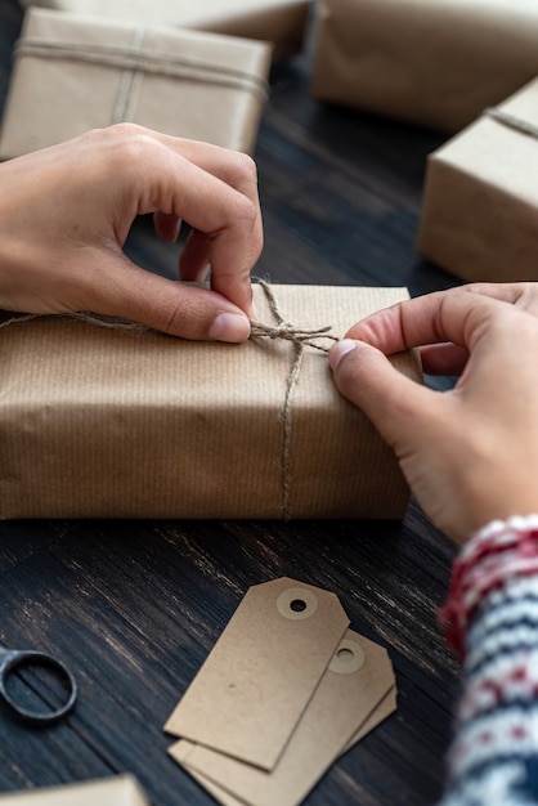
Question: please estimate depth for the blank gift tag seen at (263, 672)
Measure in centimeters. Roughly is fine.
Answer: 65

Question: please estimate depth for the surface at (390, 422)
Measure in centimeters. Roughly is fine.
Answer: 64

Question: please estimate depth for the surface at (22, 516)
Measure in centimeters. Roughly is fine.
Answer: 70

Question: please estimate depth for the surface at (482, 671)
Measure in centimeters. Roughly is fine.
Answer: 57

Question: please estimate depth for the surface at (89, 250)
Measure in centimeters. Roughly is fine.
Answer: 68

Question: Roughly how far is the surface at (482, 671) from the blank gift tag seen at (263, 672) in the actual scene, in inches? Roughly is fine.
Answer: 4

